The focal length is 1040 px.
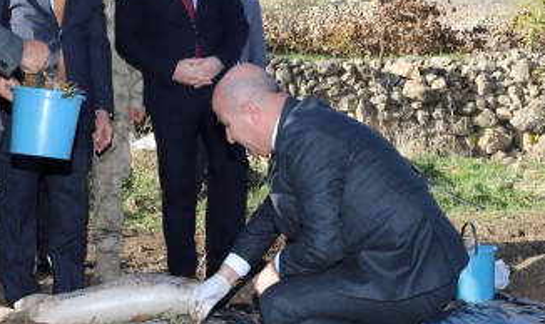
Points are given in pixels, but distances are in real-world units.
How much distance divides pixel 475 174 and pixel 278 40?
598 centimetres

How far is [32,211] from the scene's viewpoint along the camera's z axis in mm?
4432

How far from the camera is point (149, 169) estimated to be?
358 inches

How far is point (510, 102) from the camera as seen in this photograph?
11.9 m

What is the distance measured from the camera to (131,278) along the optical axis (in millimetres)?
3994

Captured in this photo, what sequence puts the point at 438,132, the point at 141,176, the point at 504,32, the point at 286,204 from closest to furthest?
the point at 286,204 < the point at 141,176 < the point at 438,132 < the point at 504,32

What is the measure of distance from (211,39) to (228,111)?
1.95 m

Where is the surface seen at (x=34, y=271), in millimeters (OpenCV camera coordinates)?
(-1009, 463, 4430)

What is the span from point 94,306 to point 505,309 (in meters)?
1.51

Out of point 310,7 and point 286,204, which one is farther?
point 310,7

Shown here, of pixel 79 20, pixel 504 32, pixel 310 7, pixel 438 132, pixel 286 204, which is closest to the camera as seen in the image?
pixel 286 204

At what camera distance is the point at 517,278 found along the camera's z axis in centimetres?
524

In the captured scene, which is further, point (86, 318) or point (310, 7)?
point (310, 7)

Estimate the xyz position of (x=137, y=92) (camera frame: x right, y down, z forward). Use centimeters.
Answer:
(-70, -36, 537)

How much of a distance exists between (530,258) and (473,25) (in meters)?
9.88

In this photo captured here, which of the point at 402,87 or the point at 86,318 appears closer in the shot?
the point at 86,318

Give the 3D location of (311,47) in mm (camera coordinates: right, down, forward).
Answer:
(553, -1613, 14650)

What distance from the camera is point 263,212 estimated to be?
3.44 meters

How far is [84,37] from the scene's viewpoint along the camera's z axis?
4662mm

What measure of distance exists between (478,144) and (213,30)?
736cm

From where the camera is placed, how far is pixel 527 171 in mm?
9805

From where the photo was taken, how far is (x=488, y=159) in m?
11.3

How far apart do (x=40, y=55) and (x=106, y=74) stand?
136cm
